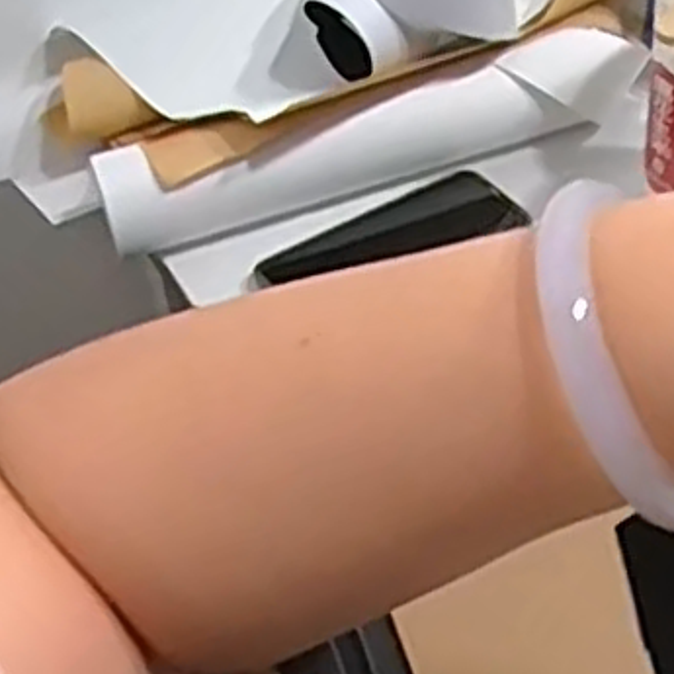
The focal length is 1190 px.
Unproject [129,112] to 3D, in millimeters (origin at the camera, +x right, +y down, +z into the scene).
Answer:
(-138, -150, 796)

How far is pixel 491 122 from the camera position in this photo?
0.76 meters

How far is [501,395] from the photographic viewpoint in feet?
0.86

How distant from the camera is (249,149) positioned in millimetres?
723

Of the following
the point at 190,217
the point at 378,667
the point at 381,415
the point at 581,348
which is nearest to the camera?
the point at 581,348

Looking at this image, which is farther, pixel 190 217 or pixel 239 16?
pixel 239 16

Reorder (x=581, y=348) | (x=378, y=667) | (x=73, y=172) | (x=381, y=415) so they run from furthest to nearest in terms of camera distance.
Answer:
1. (x=73, y=172)
2. (x=378, y=667)
3. (x=381, y=415)
4. (x=581, y=348)

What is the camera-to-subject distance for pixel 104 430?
314mm

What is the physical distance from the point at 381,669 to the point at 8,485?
24.1 centimetres

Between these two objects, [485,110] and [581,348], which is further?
[485,110]

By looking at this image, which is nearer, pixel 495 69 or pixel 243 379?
pixel 243 379

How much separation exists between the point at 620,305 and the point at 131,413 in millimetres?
132

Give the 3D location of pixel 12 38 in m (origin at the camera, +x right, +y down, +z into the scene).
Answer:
(-0.212, -0.196, 0.779)

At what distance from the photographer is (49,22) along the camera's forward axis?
31.77 inches

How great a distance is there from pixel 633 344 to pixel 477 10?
0.54 m

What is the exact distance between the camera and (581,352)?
0.829 feet

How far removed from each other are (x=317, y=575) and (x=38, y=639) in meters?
0.07

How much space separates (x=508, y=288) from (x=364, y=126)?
487 mm

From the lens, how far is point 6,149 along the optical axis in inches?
32.99

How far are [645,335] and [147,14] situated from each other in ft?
2.23

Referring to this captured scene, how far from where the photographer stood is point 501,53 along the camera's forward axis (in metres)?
0.76

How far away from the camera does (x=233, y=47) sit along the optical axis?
0.93 metres

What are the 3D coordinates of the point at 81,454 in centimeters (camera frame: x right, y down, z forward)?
(-6.6, 3.0, 31.4)
